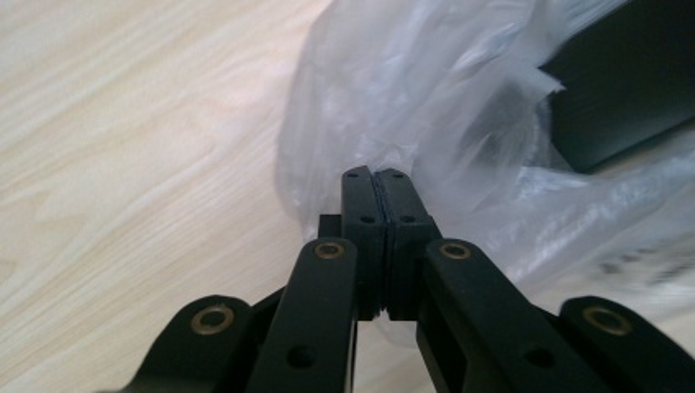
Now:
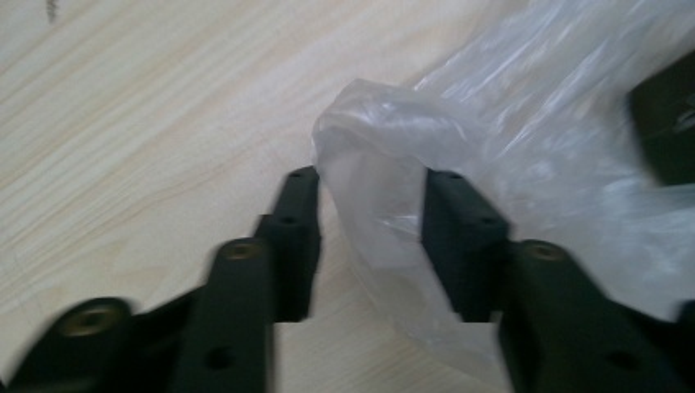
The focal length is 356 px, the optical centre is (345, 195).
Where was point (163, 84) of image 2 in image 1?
[92, 52]
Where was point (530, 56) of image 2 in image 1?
[402, 43]
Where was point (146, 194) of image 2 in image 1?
[72, 150]
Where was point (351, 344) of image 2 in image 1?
[248, 279]
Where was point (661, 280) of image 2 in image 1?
[491, 222]
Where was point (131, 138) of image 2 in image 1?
[60, 99]
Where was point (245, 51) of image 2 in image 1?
[168, 27]
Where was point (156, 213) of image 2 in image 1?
[80, 167]
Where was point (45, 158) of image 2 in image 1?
out of view
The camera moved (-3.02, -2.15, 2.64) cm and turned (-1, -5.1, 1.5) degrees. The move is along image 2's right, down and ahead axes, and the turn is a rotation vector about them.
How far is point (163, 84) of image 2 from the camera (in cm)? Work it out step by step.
In image 1: (92, 52)
Lens distortion: small
Without the rotation = (92, 52) rotated by (1, 5.1, -1.5) degrees = (132, 59)
Parallax in x = 132 − 163 = -31 px
Pixels from centre = 132 − 345 = -213 px
Depth = (focal length × move right − pixels from centre × move ahead) ÷ parallax = (356 × (-3.02) − (-213) × 2.64) ÷ (-31) = (-1075.12 − (-562.32)) ÷ (-31) = -512.8 ÷ (-31) = 16.5 cm
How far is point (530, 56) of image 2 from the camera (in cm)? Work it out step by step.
In image 1: (402, 43)
Lens distortion: small
Without the rotation = (402, 43) rotated by (1, 5.1, -1.5) degrees = (431, 31)
Parallax in x = 431 − 530 = -99 px
Pixels from centre = 431 − 345 = 86 px
Depth = (focal length × move right − pixels from centre × move ahead) ÷ parallax = (356 × (-3.02) − 86 × 2.64) ÷ (-99) = (-1075.12 − 227.04) ÷ (-99) = -1302.16 ÷ (-99) = 13.2 cm
